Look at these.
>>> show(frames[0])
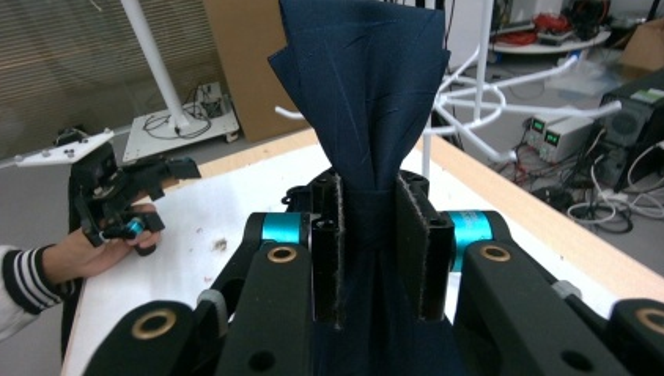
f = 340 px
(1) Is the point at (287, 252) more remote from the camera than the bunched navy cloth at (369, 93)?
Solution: no
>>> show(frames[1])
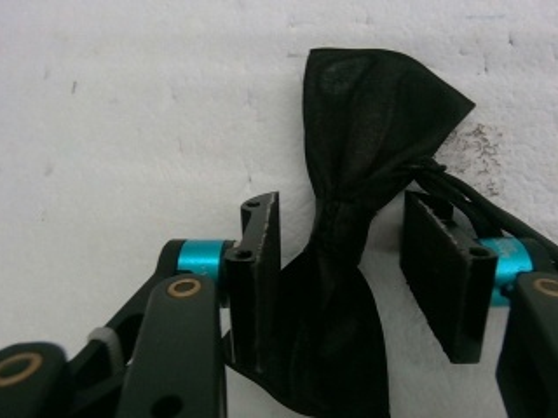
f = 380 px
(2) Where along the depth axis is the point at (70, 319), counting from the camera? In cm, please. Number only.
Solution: 13.7
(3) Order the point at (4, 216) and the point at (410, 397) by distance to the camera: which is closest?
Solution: point at (410, 397)
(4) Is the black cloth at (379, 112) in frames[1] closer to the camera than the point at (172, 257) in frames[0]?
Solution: yes
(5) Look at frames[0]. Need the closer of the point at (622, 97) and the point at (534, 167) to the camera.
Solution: point at (622, 97)
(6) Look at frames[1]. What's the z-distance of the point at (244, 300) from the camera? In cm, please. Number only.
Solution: 7.1
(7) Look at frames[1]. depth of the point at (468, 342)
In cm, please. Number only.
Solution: 6.7
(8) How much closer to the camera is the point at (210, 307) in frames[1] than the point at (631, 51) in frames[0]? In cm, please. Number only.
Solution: 189.4
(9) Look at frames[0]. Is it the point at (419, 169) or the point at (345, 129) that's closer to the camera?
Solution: point at (345, 129)
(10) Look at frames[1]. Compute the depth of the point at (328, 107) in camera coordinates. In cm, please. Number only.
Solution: 9.5
